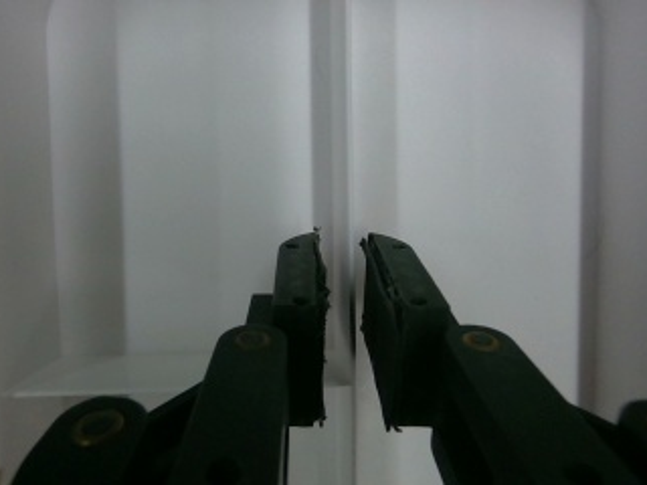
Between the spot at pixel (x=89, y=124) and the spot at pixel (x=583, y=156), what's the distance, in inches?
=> about 8.3 inches
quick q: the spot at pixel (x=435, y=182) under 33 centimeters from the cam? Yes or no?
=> yes
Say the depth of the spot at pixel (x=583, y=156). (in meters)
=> about 0.203 meters
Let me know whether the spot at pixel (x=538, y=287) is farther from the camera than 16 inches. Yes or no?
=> no
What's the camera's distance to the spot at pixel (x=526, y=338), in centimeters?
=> about 21.0 centimeters
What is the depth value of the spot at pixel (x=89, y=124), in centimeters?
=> about 16.6 centimeters
